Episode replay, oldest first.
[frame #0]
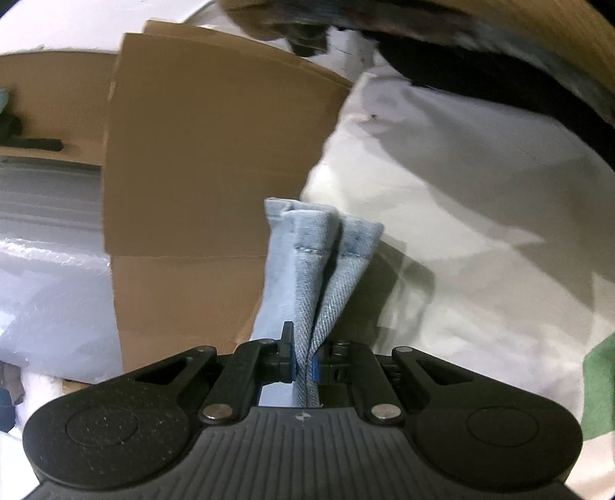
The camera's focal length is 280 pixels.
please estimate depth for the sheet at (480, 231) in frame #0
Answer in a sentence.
The sheet at (480, 231) in frame #0 lies at roughly 0.112 m from the camera.

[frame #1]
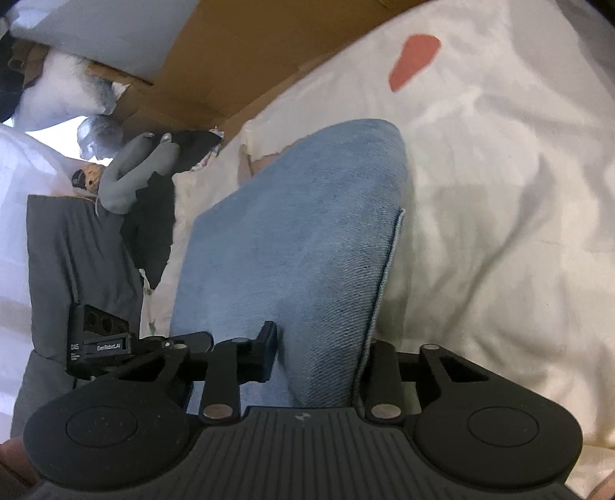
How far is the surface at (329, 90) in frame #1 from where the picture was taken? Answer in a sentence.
The surface at (329, 90) in frame #1 sits 0.304 m from the camera.

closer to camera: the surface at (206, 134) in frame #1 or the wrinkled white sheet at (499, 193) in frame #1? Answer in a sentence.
For the surface at (206, 134) in frame #1 versus the wrinkled white sheet at (499, 193) in frame #1, closer to the camera is the wrinkled white sheet at (499, 193) in frame #1.

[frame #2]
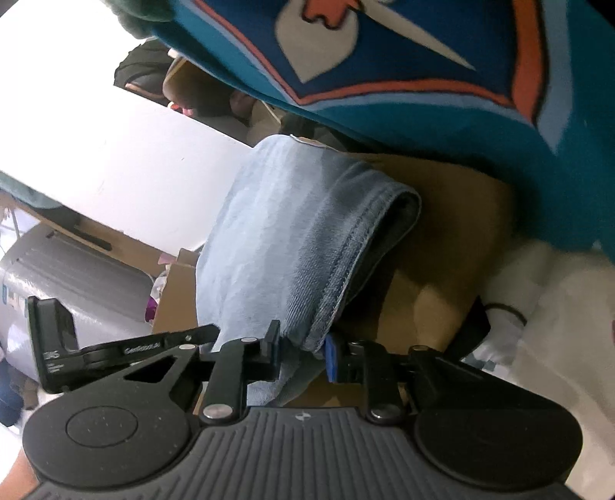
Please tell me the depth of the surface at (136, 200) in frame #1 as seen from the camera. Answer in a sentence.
The z-distance from the camera to the surface at (136, 200) in frame #1 is 0.604 m.

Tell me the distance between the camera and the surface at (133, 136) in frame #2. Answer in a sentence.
The range from the camera to the surface at (133, 136) in frame #2 is 0.379 m.

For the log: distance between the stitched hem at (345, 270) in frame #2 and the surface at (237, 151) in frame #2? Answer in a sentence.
The actual distance between the stitched hem at (345, 270) in frame #2 and the surface at (237, 151) in frame #2 is close to 0.368 m.

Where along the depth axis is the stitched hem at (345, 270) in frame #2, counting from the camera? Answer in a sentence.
The distance between the lens and the stitched hem at (345, 270) in frame #2 is 0.141 m.

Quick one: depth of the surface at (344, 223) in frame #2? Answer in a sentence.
Seen from the camera, the surface at (344, 223) in frame #2 lies at a depth of 0.150 m.

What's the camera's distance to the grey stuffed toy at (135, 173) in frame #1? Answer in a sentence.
The grey stuffed toy at (135, 173) in frame #1 has a depth from the camera of 0.583 m.

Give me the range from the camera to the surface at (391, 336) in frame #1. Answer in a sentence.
In camera coordinates, the surface at (391, 336) in frame #1 has a depth of 0.177 m.

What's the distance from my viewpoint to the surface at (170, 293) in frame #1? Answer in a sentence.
The surface at (170, 293) in frame #1 lies at roughly 0.529 m from the camera.

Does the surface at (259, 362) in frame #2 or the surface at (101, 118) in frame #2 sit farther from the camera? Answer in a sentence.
Of the pair the surface at (259, 362) in frame #2 and the surface at (101, 118) in frame #2, the one farther out is the surface at (101, 118) in frame #2.

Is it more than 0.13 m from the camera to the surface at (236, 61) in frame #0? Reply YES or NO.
YES

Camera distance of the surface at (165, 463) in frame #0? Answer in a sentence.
The surface at (165, 463) in frame #0 appears at a camera distance of 0.038 m.

